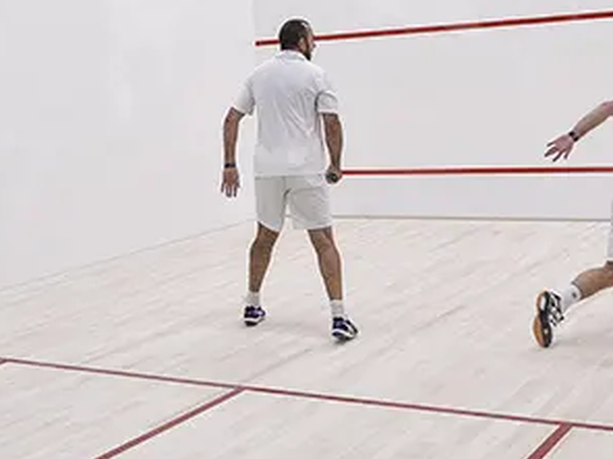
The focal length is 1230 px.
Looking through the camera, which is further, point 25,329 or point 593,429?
point 25,329

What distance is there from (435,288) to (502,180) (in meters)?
1.85

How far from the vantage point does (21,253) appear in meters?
4.47

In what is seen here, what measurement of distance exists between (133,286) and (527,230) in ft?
5.94

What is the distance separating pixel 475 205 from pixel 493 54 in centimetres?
70

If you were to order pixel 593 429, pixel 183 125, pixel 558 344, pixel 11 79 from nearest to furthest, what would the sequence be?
pixel 593 429 → pixel 558 344 → pixel 11 79 → pixel 183 125

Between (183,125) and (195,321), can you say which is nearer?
(195,321)

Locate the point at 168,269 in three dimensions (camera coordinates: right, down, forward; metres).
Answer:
(-0.52, 0.15, 4.63)

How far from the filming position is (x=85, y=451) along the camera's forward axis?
7.71 ft

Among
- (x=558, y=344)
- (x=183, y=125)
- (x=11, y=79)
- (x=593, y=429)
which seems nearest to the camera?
(x=593, y=429)

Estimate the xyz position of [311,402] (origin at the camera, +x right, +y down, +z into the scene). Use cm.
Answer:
(1, 37, 264)

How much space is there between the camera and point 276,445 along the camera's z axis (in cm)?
233

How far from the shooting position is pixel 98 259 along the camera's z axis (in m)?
4.90

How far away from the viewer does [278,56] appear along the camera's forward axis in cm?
326

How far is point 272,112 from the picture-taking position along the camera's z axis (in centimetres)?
322

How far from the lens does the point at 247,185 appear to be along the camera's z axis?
609 cm

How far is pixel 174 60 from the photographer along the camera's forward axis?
5.47m

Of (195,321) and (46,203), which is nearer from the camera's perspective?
(195,321)

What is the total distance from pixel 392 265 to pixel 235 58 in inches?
76.4

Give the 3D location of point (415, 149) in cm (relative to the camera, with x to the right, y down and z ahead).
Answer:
(52, -38, 594)

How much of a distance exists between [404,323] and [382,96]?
274cm

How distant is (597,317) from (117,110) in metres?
2.41

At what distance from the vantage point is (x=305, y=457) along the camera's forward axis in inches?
88.6
